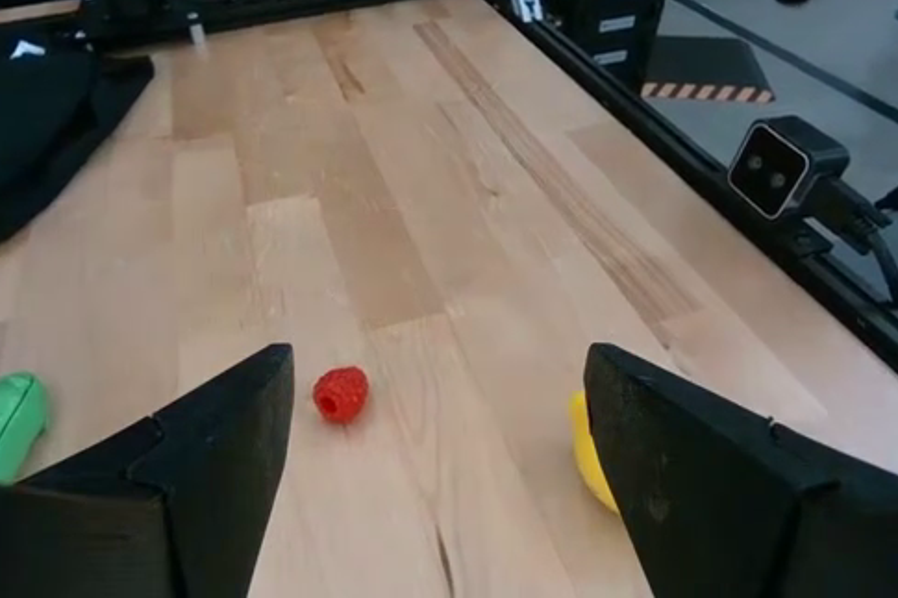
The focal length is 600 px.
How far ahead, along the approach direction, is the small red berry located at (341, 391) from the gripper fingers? Roughly 13.5cm ahead of the tips.
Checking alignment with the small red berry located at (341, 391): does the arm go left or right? Left!
